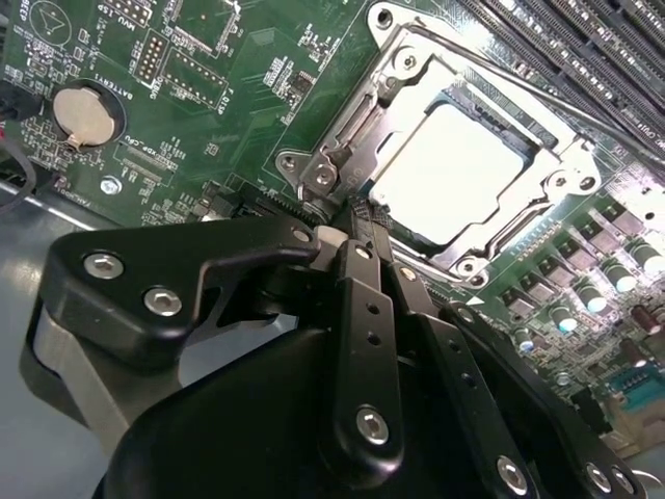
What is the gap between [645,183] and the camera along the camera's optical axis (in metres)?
0.149

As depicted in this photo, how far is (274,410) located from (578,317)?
17.1 centimetres

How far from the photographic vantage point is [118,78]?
0.135 m

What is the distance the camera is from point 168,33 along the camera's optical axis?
0.127 m

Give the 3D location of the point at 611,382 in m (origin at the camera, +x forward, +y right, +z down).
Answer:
(0.208, 0.143, 0.069)

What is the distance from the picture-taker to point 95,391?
6.5 centimetres

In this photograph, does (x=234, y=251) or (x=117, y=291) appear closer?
(x=117, y=291)

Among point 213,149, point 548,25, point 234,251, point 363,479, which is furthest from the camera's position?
point 213,149

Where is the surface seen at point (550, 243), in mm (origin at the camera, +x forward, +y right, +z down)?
(165, 88, -2)

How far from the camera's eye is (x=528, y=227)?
6.11 inches

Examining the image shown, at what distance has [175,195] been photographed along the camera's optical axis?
159 mm

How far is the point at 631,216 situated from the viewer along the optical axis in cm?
15.1

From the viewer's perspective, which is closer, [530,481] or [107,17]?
[530,481]

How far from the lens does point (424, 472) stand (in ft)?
0.219

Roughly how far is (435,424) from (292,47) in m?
0.113

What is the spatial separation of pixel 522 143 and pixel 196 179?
11.7 cm

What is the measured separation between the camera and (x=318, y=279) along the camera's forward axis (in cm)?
11.1

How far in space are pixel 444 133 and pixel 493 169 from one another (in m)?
0.022

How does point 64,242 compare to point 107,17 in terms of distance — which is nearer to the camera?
point 64,242

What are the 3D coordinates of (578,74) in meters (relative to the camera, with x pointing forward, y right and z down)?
(0.127, 0.077, -0.054)

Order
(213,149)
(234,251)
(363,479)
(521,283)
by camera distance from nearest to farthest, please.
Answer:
(363,479) < (234,251) < (213,149) < (521,283)

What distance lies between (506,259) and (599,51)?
0.262ft
